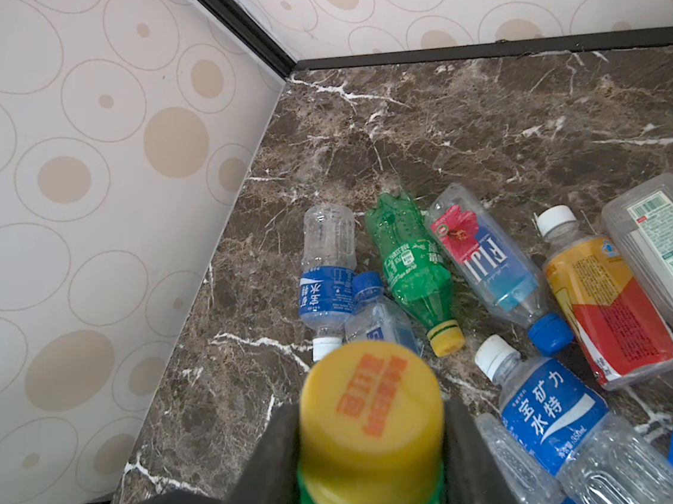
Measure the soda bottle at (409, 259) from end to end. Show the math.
Actual size: about 16.3 cm
Edge pixels: (380, 195), (452, 352)
Size in the image = sqrt((452 - 380)^2 + (352 - 195)^2) = 173 px
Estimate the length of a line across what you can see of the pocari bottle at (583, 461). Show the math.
Actual size: about 5.7 cm
Edge pixels: (562, 485), (622, 419)
Size in the image = sqrt((622 - 562)^2 + (485 - 419)^2) = 89 px
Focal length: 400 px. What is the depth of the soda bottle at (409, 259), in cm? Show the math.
Distance = focal length * actual size / size in the image = 400 * 16.3 / 173 = 37.7 cm
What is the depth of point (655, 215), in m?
0.289
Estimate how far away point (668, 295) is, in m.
0.275
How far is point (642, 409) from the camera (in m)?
0.299
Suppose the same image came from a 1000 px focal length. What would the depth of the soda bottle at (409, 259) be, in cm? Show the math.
Distance = focal length * actual size / size in the image = 1000 * 16.3 / 173 = 94.2 cm
